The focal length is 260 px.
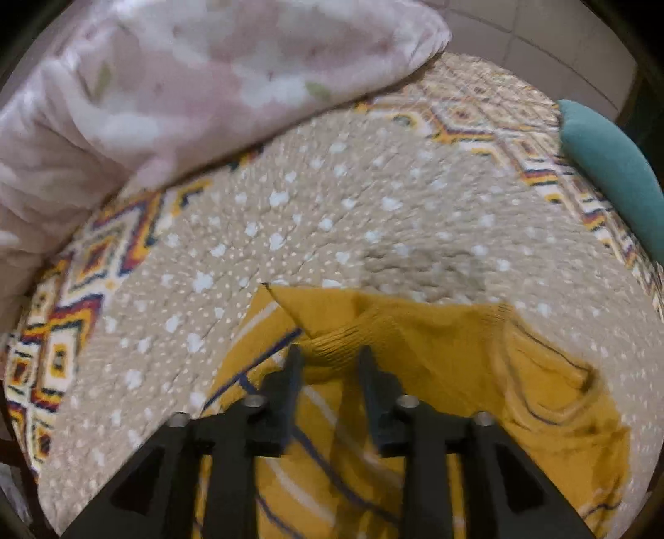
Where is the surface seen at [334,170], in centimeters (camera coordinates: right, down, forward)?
(0.7, -10.9, 22.4)

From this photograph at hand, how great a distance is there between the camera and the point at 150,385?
140 millimetres

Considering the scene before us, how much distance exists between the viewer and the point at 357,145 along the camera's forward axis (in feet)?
0.797

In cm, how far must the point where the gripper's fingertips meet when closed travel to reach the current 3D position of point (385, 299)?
4.9

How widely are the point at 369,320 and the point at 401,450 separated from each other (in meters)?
0.075

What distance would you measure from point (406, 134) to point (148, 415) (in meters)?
0.373

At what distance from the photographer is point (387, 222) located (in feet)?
0.649

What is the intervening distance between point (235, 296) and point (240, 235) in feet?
0.173

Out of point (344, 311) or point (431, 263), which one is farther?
point (431, 263)

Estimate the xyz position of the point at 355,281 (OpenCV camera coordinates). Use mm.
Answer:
(20, -3, 175)

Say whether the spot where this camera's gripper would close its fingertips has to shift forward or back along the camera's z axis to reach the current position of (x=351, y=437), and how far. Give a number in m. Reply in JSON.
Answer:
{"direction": "back", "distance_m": 0.025}

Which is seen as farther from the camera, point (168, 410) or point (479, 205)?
point (479, 205)

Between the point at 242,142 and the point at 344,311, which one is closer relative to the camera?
the point at 344,311

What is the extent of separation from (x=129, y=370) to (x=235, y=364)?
0.334ft

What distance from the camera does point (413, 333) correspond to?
5.46 inches

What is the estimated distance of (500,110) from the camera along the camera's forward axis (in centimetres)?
35.0

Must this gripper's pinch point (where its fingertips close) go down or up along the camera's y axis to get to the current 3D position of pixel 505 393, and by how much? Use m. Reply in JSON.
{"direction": "down", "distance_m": 0.033}

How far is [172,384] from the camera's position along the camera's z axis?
142 millimetres

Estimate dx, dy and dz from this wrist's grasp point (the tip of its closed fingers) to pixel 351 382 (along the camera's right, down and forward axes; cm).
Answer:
(1.1, 1.1, -1.1)

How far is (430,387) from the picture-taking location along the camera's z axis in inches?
4.96

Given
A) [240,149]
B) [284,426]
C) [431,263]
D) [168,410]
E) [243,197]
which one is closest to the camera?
[284,426]

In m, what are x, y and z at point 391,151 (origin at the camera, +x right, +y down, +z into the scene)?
(0.069, -0.142, 0.238)

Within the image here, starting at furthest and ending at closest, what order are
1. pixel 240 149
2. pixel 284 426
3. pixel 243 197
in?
pixel 240 149, pixel 243 197, pixel 284 426

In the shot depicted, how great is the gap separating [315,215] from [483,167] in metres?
0.211

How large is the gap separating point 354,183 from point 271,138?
127mm

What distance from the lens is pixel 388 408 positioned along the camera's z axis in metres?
0.076

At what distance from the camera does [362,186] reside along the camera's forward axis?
0.214 meters
